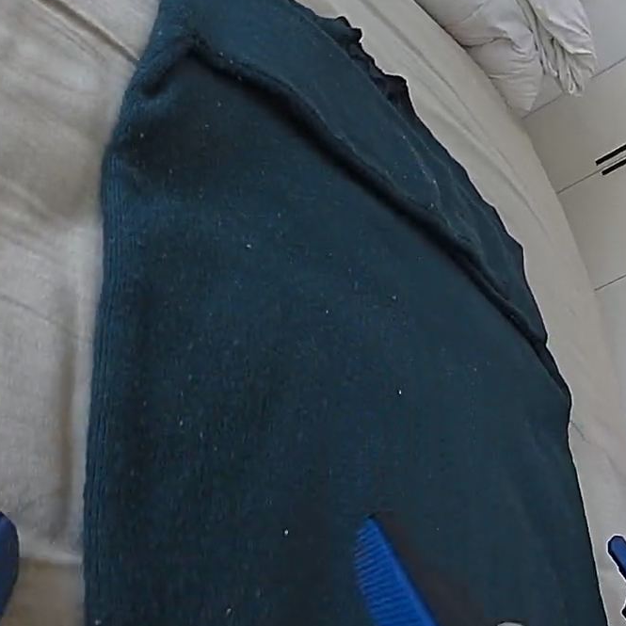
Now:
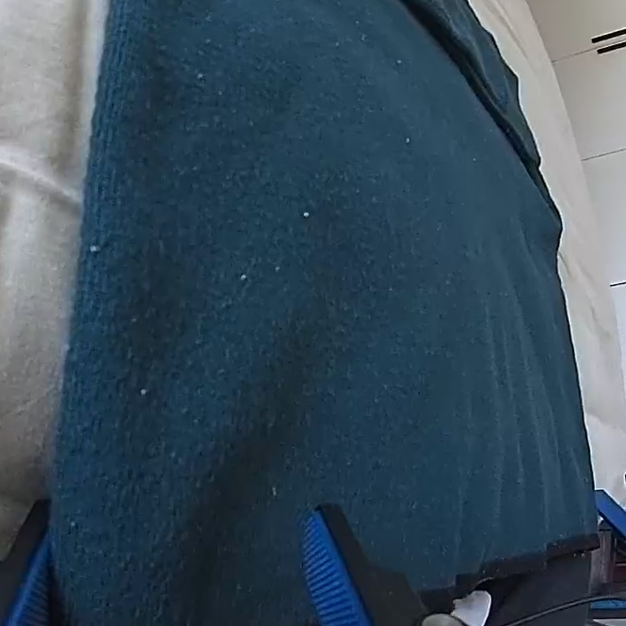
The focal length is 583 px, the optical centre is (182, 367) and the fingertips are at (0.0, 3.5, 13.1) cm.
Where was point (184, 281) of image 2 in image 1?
out of view
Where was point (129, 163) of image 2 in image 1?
[119, 536]
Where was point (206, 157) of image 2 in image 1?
[189, 506]
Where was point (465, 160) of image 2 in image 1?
[463, 379]
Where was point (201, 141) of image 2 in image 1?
[184, 492]
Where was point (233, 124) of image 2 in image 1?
[215, 463]
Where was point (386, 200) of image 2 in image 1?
[373, 474]
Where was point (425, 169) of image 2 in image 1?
[417, 417]
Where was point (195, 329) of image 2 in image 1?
out of view
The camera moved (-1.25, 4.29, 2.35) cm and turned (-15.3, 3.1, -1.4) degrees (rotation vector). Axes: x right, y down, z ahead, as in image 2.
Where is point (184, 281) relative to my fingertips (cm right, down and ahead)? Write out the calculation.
In image 1: out of view, so can't triangulate
Depth by eye ≈ 11.6 cm
Right of the camera = (x - centre x) × depth / focal length = (184 - 182) × 11.6 / 583 = 0.0 cm
Down from the camera = (y - centre y) × depth / focal length = (281 - 367) × 11.6 / 583 = -1.7 cm
Offset = (right, down, depth) - fingertips = (0.0, -1.7, 11.6) - (0.0, 3.5, 13.1) = (0.0, -5.2, -1.5) cm
Between the fingers? no
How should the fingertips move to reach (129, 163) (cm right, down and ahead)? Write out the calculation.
In image 1: (119, 536)
Lens distortion: small
Without the rotation = (119, 536) rotated by (15.3, -3.1, 1.4) degrees = (88, 375)
Parallax in y = 375 - 163 = 212 px
Pixels from centre = 375 - 367 = 8 px
Depth = (focal length × move down - pixels from centre × move ahead) / parallax = (583 × 4.29 - 8 × 2.35) / 212 = (2501.07 - 18.8) / 212 = 2482.27 / 212 = 11.7 cm
Right of the camera ≈ -1.1 cm
Down from the camera ≈ -4.3 cm
Offset = (right, down, depth) - fingertips = (-1.1, -4.3, 11.7) - (0.0, 3.5, 13.1) = (-1.1, -7.8, -1.4) cm
Between the fingers? no
